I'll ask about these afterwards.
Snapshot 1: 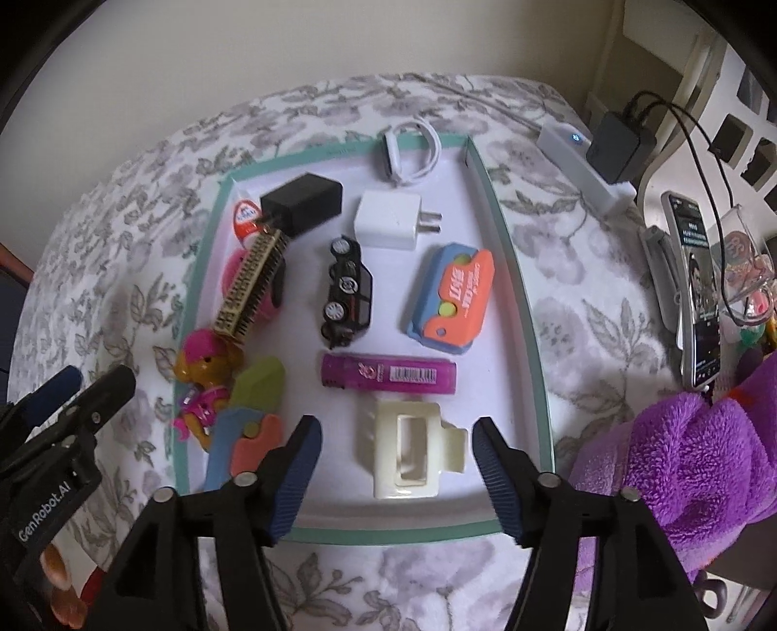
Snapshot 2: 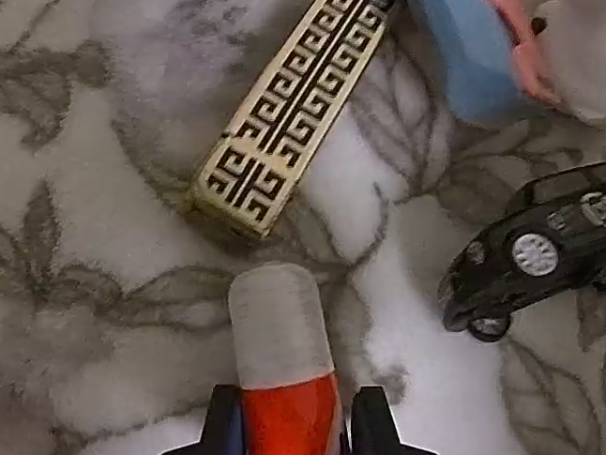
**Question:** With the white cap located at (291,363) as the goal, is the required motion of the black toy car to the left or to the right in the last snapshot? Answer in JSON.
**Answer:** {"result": "left"}

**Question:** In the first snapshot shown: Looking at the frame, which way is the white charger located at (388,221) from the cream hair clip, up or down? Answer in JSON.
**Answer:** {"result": "up"}

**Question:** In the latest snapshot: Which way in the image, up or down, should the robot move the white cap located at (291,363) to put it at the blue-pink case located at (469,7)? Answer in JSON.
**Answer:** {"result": "up"}

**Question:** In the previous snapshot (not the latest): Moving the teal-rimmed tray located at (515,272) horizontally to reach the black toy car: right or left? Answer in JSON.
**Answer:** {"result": "left"}

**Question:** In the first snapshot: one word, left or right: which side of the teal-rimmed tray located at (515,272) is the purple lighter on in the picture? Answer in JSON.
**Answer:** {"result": "left"}

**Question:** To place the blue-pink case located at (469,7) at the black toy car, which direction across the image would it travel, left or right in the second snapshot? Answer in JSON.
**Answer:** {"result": "right"}

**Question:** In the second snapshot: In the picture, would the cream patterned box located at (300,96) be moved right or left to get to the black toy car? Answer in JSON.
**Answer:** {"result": "right"}

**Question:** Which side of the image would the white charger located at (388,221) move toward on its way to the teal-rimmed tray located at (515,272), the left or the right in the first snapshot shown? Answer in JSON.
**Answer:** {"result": "right"}

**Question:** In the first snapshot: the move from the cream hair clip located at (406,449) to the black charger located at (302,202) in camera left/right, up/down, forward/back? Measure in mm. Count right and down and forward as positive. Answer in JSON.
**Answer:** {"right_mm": -69, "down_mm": -150, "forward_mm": 32}

